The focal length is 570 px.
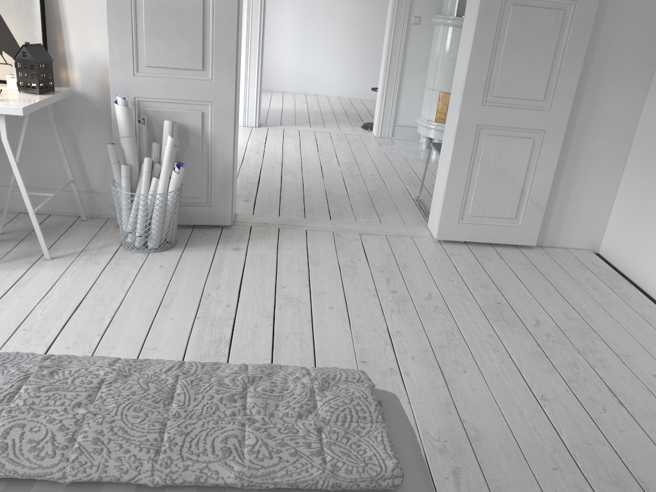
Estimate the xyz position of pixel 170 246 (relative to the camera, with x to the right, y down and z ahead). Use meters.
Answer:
(-0.88, 0.02, 3.19)

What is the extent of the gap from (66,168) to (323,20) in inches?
244

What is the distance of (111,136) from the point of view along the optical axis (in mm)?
3322

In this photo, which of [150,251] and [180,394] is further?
[150,251]

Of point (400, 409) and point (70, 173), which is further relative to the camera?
point (70, 173)

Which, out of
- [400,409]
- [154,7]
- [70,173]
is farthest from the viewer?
[70,173]

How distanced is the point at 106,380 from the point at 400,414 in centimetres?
63

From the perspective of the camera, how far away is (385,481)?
102 cm

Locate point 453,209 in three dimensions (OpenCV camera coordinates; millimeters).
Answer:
(785, -219, 3562)

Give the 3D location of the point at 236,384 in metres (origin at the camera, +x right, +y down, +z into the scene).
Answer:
(-0.19, 0.29, 1.18)

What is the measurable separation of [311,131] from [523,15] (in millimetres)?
3547

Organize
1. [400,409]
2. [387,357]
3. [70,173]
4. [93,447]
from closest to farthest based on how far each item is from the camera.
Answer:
[93,447] → [400,409] → [387,357] → [70,173]

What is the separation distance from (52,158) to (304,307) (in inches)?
71.9

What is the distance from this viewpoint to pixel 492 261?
3466 mm

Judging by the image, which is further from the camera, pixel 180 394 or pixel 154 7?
pixel 154 7

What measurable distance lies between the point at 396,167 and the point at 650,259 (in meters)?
2.50

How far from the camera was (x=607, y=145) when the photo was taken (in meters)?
3.53

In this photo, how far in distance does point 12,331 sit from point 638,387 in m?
2.58

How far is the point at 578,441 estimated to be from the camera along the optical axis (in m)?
2.02

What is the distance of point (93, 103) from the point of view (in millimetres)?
3245

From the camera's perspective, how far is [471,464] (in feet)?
6.10

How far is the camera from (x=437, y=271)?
324 centimetres

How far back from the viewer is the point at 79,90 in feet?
10.5
